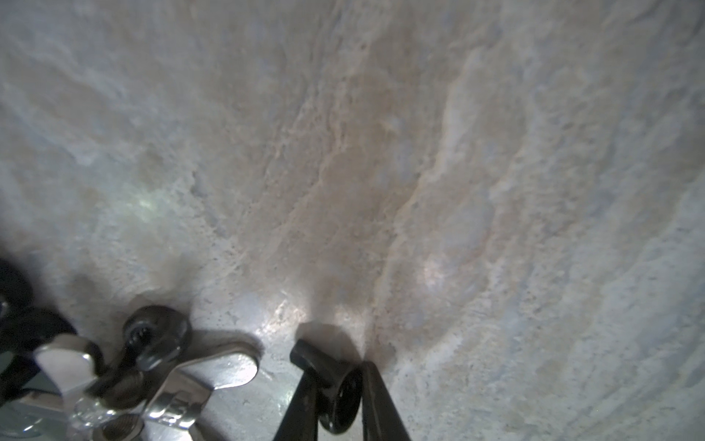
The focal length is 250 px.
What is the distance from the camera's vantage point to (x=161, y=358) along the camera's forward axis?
0.085 meters

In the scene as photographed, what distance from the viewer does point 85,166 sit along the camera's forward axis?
0.066m

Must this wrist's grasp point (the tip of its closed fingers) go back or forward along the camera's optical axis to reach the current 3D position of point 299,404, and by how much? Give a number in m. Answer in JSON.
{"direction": "back", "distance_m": 0.022}

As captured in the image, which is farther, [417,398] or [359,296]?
[417,398]

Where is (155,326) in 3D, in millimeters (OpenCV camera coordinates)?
(-62, 29, 83)

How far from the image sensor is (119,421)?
0.314 ft

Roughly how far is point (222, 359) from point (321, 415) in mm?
40

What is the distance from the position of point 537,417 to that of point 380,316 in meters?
0.085

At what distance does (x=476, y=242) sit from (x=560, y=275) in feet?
0.095

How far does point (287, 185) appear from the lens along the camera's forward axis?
0.217 feet

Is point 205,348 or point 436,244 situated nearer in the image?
point 436,244

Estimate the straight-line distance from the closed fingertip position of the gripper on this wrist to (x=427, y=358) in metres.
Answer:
0.034

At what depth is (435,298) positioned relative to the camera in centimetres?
8.0

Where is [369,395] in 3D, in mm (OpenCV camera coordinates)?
(9, 46, 75)

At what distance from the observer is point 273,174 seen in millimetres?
65

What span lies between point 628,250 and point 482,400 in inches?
2.76

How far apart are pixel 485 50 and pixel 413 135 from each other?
0.82 inches

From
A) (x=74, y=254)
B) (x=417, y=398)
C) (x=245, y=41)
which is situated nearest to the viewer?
(x=245, y=41)

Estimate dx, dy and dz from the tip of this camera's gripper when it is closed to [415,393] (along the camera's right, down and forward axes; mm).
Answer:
(31, 10, 5)

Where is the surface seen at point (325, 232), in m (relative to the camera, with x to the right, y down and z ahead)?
(-0.005, 0.000, 0.072)

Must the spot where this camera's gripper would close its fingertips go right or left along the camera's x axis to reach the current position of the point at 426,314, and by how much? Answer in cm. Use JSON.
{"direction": "right", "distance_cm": 3.0}

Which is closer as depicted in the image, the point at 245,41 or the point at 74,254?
the point at 245,41

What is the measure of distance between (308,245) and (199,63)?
1.91 inches

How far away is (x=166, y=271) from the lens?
79 mm

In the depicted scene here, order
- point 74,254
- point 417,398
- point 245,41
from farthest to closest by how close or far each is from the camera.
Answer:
1. point 417,398
2. point 74,254
3. point 245,41

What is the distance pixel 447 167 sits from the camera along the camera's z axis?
6.3cm

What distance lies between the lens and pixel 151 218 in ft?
0.234
